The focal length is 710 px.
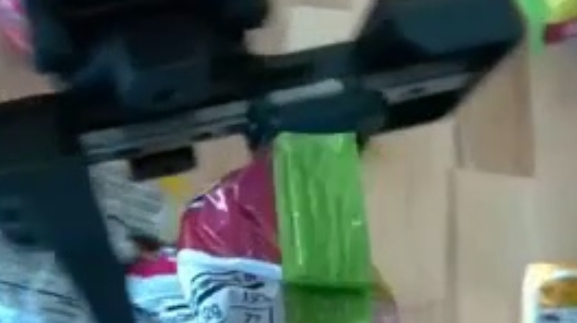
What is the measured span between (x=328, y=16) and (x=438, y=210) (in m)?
0.138

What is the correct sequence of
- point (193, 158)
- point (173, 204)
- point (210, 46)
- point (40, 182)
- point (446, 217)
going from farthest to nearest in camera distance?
point (446, 217)
point (173, 204)
point (193, 158)
point (210, 46)
point (40, 182)

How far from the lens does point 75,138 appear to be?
6.82 inches

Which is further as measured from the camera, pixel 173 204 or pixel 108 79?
pixel 173 204

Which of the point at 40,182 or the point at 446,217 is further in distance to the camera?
the point at 446,217

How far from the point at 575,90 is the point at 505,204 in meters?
0.087

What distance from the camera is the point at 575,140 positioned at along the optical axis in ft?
1.304

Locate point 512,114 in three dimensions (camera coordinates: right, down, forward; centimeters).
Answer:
(11.5, -2.3, 40.4)

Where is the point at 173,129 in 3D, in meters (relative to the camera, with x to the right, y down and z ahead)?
(-0.031, -0.008, 0.189)

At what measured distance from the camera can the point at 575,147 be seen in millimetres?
395

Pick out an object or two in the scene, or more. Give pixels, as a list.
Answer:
- wrapper [302,260]

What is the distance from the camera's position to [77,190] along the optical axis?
0.531ft

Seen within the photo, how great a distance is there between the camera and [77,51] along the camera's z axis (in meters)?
0.173

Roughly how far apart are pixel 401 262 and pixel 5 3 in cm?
25.1

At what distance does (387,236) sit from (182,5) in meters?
0.207

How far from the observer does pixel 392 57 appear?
193 millimetres

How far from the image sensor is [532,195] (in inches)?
14.81

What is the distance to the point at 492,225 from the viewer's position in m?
0.364
